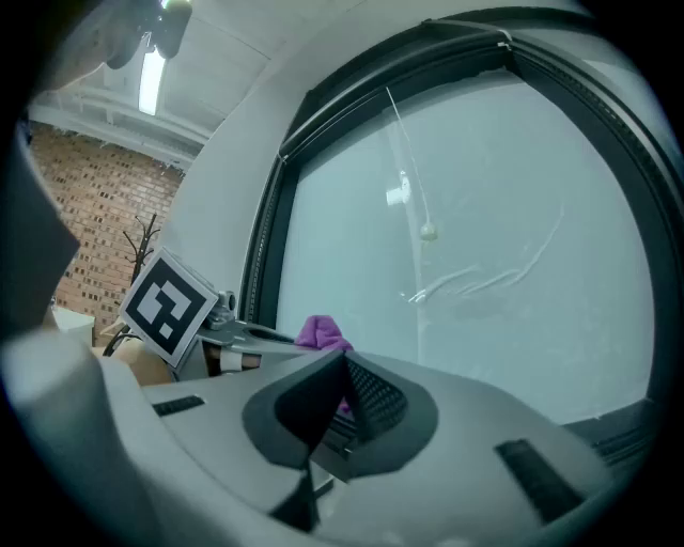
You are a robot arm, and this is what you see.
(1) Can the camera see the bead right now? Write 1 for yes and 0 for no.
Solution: 1
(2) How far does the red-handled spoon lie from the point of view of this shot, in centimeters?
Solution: red-handled spoon not visible
